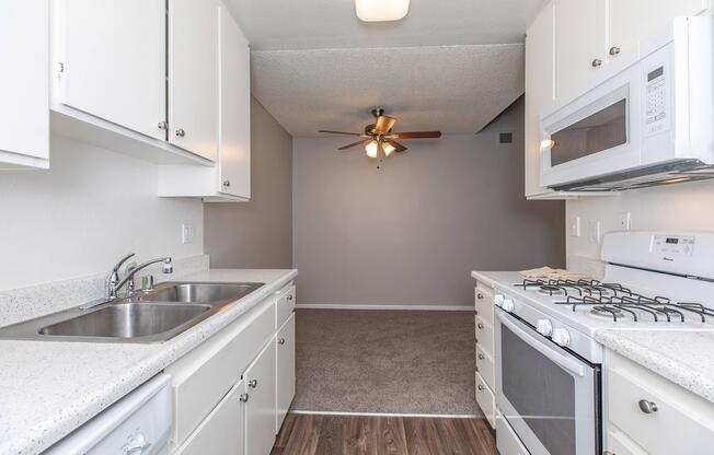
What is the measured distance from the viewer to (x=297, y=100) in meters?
3.27

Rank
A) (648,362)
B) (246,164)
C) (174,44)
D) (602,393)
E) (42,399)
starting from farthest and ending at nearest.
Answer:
1. (246,164)
2. (174,44)
3. (602,393)
4. (648,362)
5. (42,399)

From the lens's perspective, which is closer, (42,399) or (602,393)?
(42,399)

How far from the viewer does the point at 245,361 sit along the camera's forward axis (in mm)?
1293

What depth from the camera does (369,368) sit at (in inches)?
108

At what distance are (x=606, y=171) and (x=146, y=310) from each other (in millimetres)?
1766

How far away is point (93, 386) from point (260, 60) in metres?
2.44

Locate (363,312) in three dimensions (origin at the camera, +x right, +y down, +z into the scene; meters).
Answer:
(0.08, 1.14, 4.52)

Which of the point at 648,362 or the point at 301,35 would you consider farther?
the point at 301,35

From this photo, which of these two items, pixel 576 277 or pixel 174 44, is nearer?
pixel 174 44

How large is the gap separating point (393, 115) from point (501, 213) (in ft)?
6.87

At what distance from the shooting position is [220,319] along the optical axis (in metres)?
1.06

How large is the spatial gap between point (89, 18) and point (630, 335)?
169 cm

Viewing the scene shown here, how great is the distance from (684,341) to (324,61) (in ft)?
8.14

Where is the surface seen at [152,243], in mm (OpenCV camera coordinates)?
(-1023, 80, 1680)

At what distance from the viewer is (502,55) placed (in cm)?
241

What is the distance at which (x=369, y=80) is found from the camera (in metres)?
2.81

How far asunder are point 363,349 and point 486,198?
2746mm

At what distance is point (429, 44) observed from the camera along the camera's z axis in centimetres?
228

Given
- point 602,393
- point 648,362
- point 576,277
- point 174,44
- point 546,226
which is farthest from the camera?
point 546,226

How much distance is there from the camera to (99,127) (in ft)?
3.31

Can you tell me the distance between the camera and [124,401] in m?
0.65

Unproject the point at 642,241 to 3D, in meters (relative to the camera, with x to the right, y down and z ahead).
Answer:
(1.18, 0.06, 1.38)
